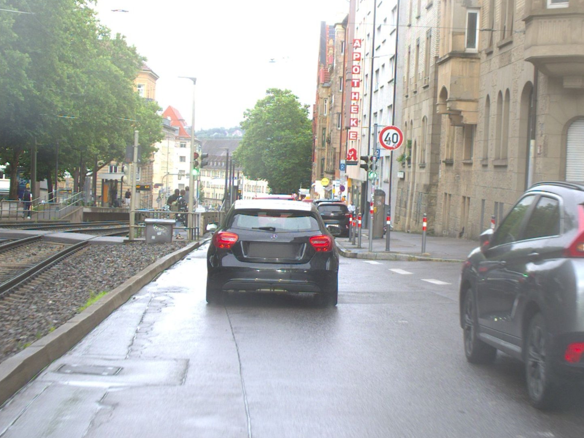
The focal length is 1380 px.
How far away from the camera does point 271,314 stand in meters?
17.6

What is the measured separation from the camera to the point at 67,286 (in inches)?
829

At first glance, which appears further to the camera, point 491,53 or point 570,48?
point 491,53

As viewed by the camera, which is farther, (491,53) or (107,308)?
(491,53)

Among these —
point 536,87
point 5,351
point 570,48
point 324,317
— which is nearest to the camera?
point 5,351

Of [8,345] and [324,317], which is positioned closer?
[8,345]

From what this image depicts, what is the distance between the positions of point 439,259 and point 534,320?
64.8 feet

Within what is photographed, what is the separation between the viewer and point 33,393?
10.1 m

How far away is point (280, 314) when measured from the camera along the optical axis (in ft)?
57.6

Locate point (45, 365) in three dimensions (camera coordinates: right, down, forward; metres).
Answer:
(-1.97, 1.17, 11.06)

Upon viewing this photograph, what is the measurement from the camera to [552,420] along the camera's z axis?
9.38m

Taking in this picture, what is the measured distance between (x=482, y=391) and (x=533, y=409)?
1.39 m

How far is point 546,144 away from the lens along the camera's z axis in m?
33.5

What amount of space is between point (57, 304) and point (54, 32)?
197 ft

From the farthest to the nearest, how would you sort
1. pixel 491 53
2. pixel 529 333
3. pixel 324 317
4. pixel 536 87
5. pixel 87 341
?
1. pixel 491 53
2. pixel 536 87
3. pixel 324 317
4. pixel 87 341
5. pixel 529 333

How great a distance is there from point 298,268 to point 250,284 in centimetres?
66

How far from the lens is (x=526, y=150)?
36453 mm

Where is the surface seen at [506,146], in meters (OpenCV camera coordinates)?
(6.15, -2.07, 39.62)

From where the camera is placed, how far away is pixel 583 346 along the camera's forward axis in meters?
9.25

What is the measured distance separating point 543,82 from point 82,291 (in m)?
18.1

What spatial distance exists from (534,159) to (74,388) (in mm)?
26800

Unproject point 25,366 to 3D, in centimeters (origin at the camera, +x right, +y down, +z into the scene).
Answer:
(-198, 109, 1028)

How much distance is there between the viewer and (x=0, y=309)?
17183 mm
